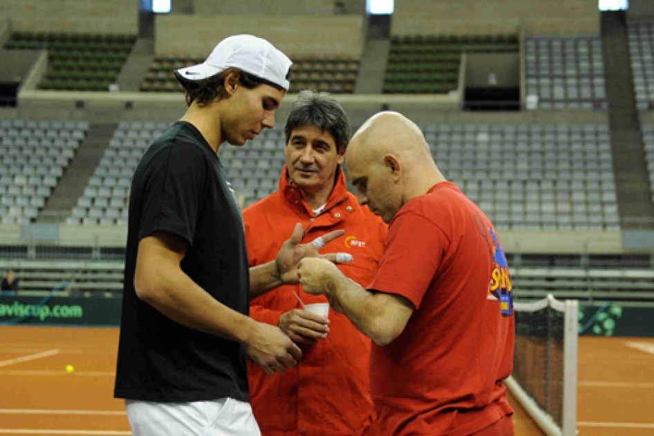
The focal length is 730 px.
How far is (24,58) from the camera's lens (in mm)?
27594

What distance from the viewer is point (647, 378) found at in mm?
11203

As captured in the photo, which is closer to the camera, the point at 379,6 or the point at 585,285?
the point at 585,285

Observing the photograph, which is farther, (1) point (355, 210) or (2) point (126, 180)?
(2) point (126, 180)

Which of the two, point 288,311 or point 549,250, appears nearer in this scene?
point 288,311

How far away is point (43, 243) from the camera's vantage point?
18812 millimetres

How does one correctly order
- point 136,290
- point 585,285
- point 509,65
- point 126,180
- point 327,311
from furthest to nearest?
point 509,65, point 126,180, point 585,285, point 327,311, point 136,290

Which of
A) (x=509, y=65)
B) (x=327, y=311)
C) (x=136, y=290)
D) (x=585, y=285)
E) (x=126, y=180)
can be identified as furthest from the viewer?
(x=509, y=65)

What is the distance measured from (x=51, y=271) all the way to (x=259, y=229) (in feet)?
57.2

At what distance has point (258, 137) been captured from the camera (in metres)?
23.8

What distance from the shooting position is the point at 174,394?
2166mm

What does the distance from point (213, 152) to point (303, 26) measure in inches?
1004

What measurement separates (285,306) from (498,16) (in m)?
26.1

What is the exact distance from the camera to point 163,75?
26.2 metres

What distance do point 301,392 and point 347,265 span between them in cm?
59

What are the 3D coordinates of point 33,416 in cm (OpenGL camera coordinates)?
(-320, -216, -791)

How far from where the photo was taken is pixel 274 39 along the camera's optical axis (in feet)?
87.2

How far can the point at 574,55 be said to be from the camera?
84.9ft

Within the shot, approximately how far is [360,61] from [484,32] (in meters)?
4.85

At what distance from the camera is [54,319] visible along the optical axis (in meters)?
18.2

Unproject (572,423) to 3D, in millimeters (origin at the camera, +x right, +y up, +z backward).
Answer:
(2153, -1796, -6355)

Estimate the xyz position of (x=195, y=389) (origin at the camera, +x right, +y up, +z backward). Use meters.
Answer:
(-0.40, -0.52, -2.19)

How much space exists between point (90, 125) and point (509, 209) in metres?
14.0
